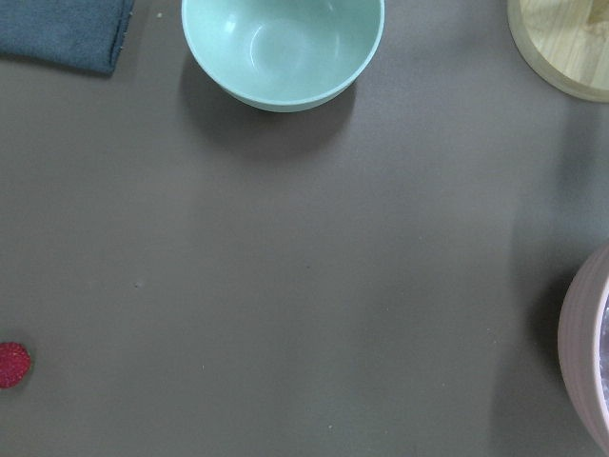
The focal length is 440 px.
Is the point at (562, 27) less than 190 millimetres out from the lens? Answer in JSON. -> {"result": false}
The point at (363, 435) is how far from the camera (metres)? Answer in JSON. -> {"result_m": 0.313}
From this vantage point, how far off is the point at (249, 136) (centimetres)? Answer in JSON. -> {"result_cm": 33.5}
